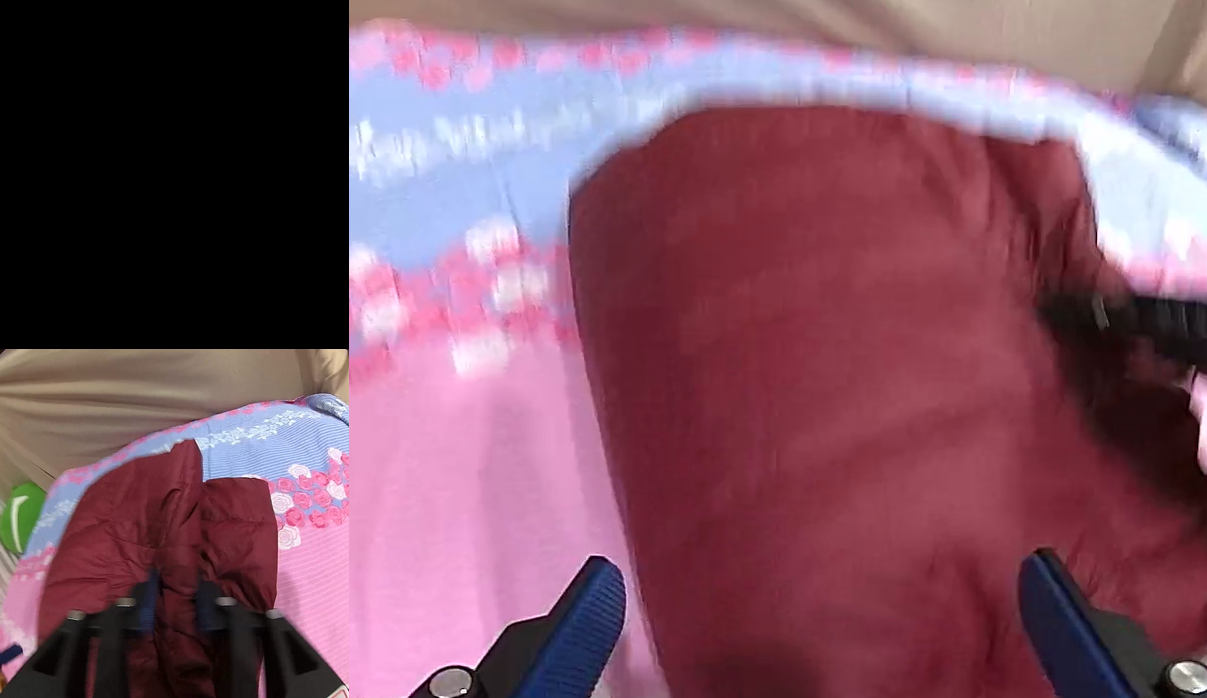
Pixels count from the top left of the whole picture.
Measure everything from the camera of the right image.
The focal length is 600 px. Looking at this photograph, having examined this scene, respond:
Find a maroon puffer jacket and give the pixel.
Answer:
(849,386)

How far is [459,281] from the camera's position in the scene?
365 millimetres

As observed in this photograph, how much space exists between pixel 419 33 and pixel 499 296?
1.221ft

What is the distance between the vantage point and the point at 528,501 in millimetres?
257

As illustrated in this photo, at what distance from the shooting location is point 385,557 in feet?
0.72

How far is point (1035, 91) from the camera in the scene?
0.67 meters

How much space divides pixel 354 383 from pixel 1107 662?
37.8 cm

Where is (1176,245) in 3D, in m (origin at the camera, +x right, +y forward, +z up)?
(0.387, 0.494, 0.110)

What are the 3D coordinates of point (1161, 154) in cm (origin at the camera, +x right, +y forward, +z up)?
(45.5, 59.7, 24.8)

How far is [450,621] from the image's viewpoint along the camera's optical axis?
0.668 ft

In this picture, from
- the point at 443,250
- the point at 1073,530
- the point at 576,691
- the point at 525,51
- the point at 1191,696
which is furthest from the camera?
the point at 525,51

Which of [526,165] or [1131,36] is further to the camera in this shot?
[1131,36]

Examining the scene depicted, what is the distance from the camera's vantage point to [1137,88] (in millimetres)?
662

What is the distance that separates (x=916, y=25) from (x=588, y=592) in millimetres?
661

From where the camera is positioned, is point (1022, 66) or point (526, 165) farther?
point (1022, 66)

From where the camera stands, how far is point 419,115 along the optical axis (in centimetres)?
46.7

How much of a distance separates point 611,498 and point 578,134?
0.37 meters

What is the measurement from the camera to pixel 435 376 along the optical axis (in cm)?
30.7
